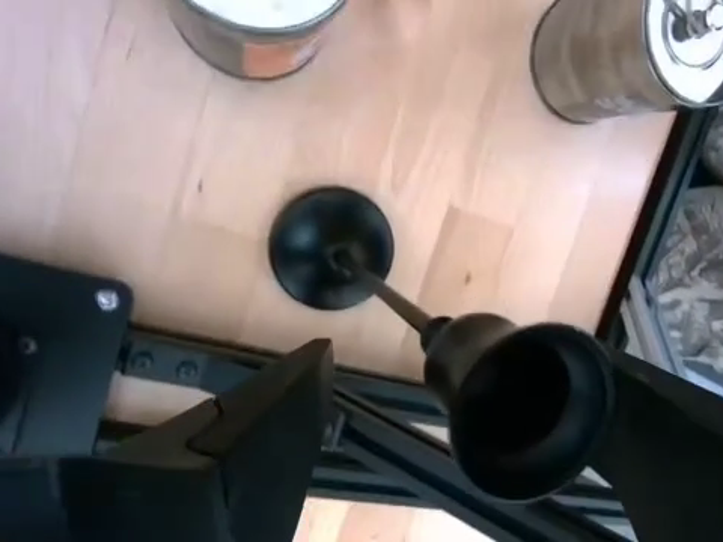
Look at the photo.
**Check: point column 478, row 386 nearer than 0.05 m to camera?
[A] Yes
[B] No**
[B]

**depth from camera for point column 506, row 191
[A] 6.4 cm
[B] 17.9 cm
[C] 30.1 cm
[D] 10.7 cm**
[C]

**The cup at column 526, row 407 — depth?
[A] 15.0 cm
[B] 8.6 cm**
[B]

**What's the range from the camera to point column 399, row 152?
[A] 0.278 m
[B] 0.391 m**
[A]

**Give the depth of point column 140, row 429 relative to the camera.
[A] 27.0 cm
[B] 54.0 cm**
[A]

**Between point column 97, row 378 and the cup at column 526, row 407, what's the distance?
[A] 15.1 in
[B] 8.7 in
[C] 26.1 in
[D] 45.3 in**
[B]

